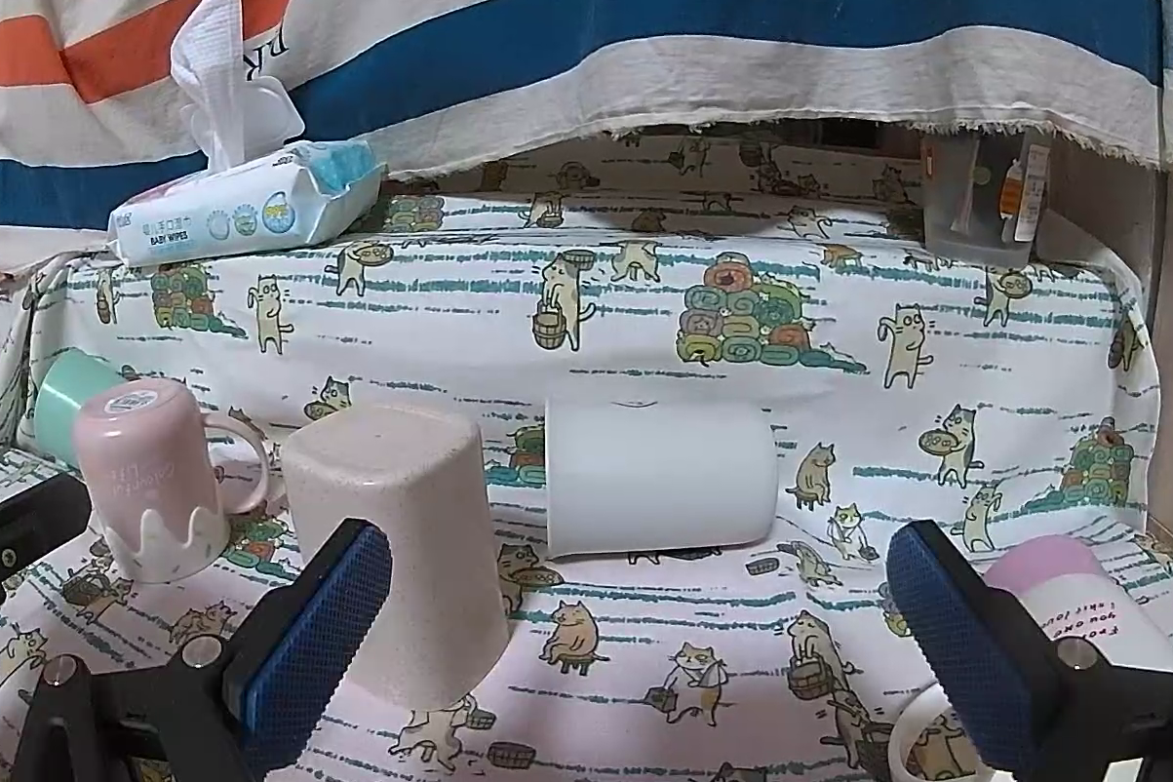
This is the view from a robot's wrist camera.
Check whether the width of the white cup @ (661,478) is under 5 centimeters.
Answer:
Nope
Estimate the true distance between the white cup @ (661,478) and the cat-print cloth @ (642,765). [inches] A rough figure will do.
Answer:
Between the white cup @ (661,478) and the cat-print cloth @ (642,765), the distance is 5 inches.
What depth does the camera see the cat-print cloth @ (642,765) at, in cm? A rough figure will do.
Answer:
The range from the camera to the cat-print cloth @ (642,765) is 17 centimeters.
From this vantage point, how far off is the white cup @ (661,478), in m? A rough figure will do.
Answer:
Measured from the camera, the white cup @ (661,478) is 0.27 meters away.
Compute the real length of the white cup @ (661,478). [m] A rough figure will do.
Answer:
At its longest, the white cup @ (661,478) measures roughly 0.11 meters.
